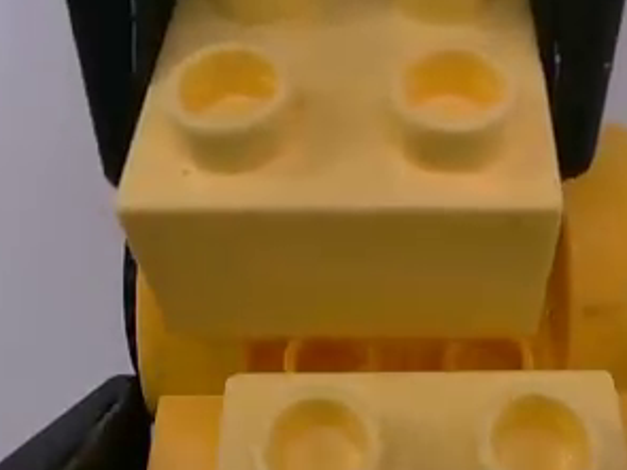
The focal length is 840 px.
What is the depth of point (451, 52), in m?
0.07
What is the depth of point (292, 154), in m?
0.07
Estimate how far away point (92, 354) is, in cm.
11.2
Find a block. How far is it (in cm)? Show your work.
Position in the image: (341, 171)
Edges: (137, 131), (551, 131)
Size in the image = 551 − 137 = 414 px
Actual size ≈ 3.5 cm
Depth = focal length × actual size / size in the image = 840 × 3.5 / 414 = 7.1 cm
